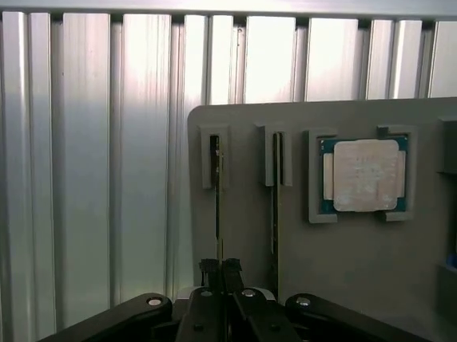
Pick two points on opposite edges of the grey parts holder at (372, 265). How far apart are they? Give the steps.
Actual size ≈ 16.5 cm
Edges: (192, 222), (448, 222)
Size in the image = 448 − 192 = 256 px
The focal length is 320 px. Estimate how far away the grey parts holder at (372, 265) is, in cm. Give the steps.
Distance from the camera = focal length × actual size ÷ size in the image = 320 × 16.5 ÷ 256 = 20.6 cm
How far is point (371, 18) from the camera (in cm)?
20.0
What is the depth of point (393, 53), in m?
0.20
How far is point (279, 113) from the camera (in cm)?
19.9
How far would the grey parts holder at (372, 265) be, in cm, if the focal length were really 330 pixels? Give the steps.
Distance from the camera = focal length × actual size ÷ size in the image = 330 × 16.5 ÷ 256 = 21.3 cm
